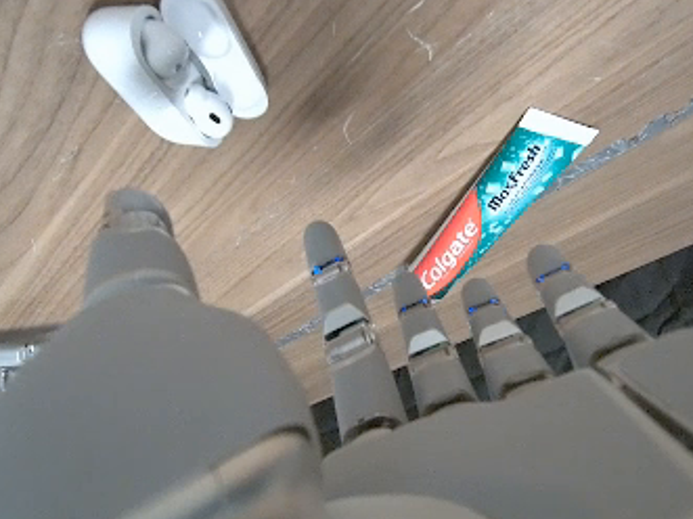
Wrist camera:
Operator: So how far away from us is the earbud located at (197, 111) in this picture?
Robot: 19.5 centimeters
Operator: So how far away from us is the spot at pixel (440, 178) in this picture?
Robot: 31.0 centimeters
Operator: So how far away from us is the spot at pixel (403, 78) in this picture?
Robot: 23.3 centimeters
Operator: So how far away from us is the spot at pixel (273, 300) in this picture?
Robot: 42.0 centimeters
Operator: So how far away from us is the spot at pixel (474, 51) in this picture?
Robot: 22.7 centimeters
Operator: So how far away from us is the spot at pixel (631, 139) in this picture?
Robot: 31.1 centimeters
